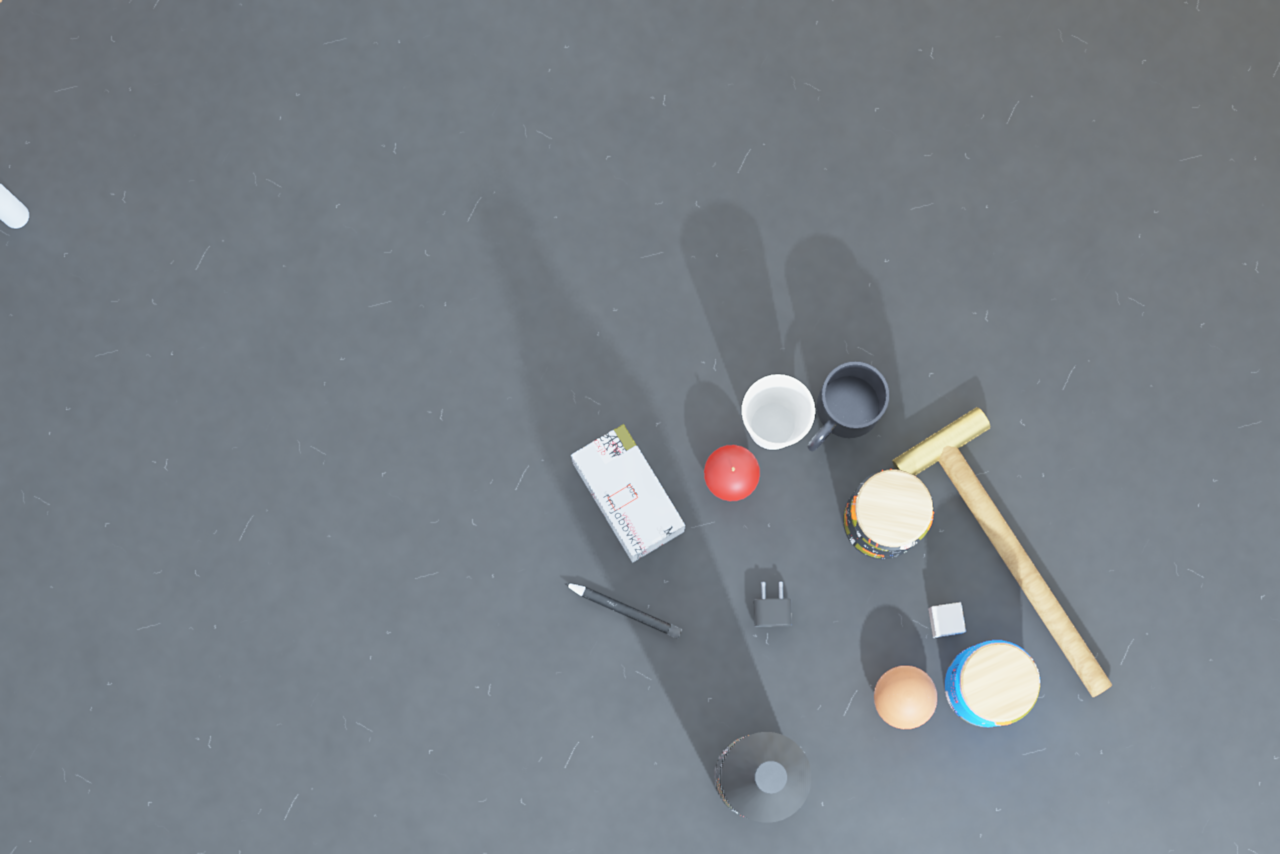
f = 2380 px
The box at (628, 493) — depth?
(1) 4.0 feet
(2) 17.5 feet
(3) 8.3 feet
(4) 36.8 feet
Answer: (3) 8.3 feet
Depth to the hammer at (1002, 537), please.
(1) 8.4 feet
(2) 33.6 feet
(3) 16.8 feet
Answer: (1) 8.4 feet
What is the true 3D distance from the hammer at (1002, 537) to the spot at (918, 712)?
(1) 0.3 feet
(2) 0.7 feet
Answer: (2) 0.7 feet
